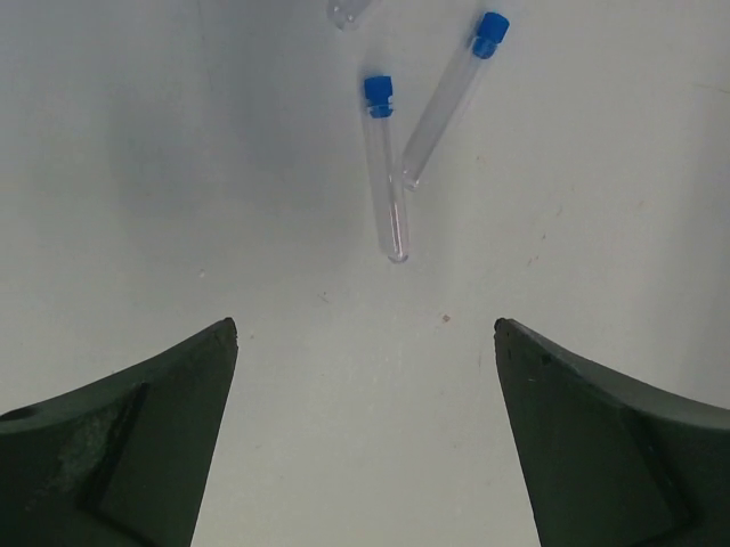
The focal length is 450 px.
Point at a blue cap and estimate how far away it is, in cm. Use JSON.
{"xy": [493, 27], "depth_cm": 20.2}
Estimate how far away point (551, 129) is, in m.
0.233
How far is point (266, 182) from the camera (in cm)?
20.6
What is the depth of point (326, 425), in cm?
24.9
